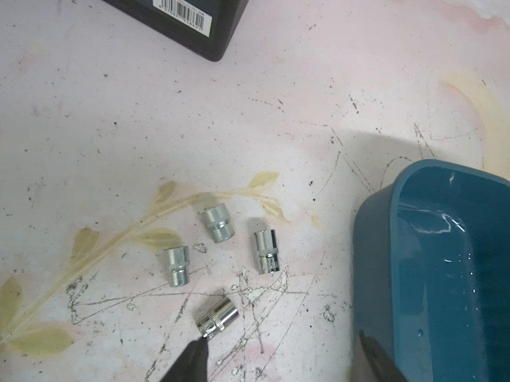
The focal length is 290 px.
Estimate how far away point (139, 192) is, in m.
0.20
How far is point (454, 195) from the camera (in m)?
0.26
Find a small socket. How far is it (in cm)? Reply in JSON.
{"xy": [214, 217], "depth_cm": 20.2}
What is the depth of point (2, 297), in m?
0.16
